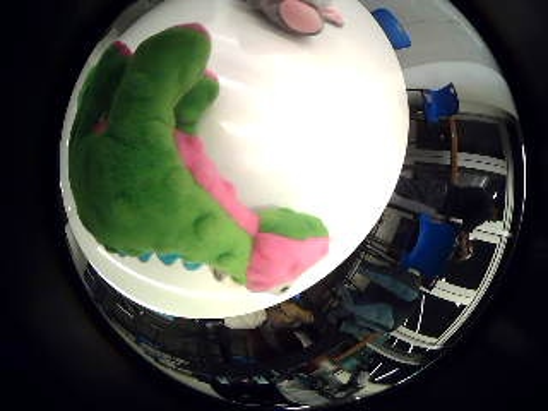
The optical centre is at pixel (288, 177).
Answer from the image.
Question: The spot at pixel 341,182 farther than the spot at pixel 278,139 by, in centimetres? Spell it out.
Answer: Five centimetres

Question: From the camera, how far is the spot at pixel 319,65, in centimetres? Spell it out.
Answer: Twelve centimetres

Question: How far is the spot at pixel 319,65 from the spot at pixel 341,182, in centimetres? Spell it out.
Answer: Fifteen centimetres

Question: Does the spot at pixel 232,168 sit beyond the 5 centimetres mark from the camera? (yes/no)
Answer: Yes

